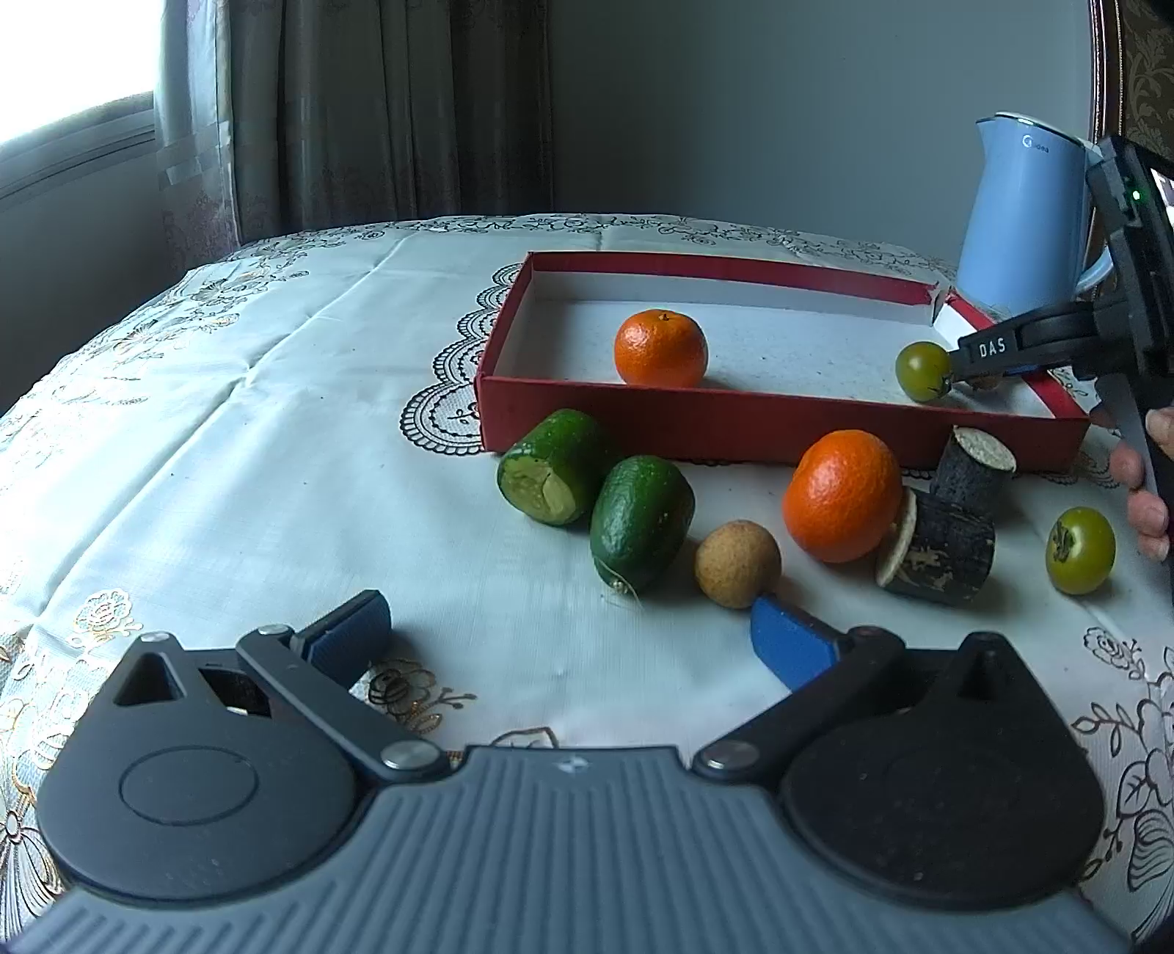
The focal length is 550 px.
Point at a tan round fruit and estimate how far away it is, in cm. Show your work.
Pixel: (736, 563)
Opposite edges: (703, 592), (772, 536)
Span in pixels = sqrt((772 - 703)^2 + (592 - 536)^2) = 89 px
Real span ≈ 2.6 cm
Depth = focal length * real span / span in pixels = 550 * 2.6 / 89 = 16.1 cm
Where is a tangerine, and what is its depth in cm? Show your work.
Pixel: (661, 347)
Opposite edges: (613, 347), (707, 350)
Span in pixels = sqrt((707 - 613)^2 + (350 - 347)^2) = 94 px
Real span ≈ 4.2 cm
Depth = focal length * real span / span in pixels = 550 * 4.2 / 94 = 24.6 cm
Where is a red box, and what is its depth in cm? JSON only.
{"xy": [734, 423], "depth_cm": 19.8}
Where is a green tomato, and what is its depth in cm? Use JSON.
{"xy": [923, 371], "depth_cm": 24.3}
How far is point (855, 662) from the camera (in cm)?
8.1
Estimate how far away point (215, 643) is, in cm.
13.4
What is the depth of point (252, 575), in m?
0.16
